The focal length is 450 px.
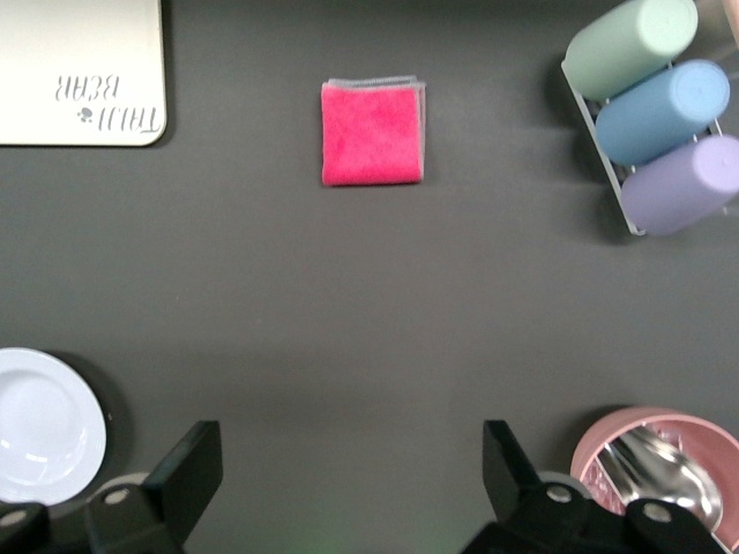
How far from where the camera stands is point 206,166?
0.560m

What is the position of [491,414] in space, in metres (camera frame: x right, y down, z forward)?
(0.156, 0.179, 0.586)

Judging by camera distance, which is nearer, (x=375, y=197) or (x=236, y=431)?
(x=375, y=197)

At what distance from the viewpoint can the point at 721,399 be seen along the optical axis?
0.566 metres

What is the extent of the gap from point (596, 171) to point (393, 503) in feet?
1.661

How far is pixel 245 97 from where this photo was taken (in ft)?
1.789

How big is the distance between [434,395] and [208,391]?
30.5 centimetres

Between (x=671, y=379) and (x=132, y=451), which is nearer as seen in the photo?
(x=671, y=379)

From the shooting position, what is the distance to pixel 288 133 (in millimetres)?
549

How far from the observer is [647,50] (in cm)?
37.2

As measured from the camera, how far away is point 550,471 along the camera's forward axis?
59.2 centimetres

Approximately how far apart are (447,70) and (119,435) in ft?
2.144

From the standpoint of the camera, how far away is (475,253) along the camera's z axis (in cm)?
55.7

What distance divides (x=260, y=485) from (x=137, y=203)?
414 millimetres

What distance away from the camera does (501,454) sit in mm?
125

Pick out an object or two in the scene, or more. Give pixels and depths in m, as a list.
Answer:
- plate (42, 425): 0.619 m

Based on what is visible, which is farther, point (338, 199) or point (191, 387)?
point (191, 387)

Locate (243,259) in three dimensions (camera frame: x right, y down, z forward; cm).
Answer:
(-16.7, -2.5, 57.5)
